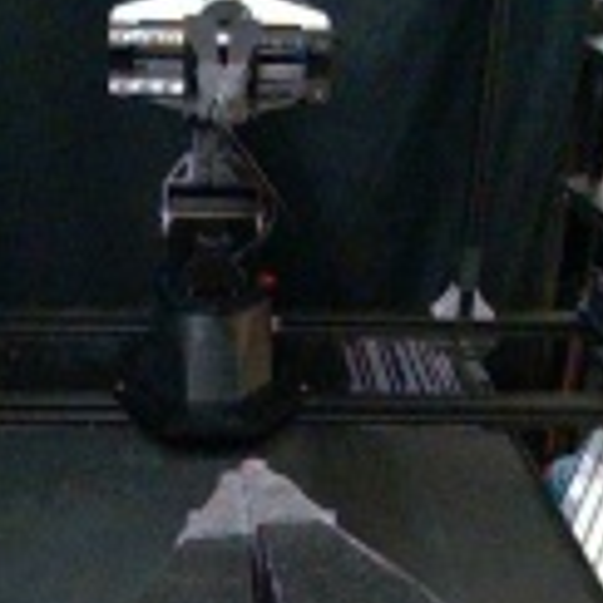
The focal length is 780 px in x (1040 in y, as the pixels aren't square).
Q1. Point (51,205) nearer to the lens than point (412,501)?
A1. No

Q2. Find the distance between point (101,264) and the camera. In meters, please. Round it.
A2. The distance between the lens and point (101,264) is 1.01 meters.

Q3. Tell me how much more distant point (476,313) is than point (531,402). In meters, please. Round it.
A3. The depth gap between point (531,402) and the farther point (476,313) is 0.18 meters.

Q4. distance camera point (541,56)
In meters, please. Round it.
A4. The camera is separated from point (541,56) by 1.00 meters.

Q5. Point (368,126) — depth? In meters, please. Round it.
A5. The range from the camera to point (368,126) is 0.98 meters.

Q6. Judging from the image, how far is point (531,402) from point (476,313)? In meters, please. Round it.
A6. distance from point (531,402) to point (476,313) is roughly 0.19 meters

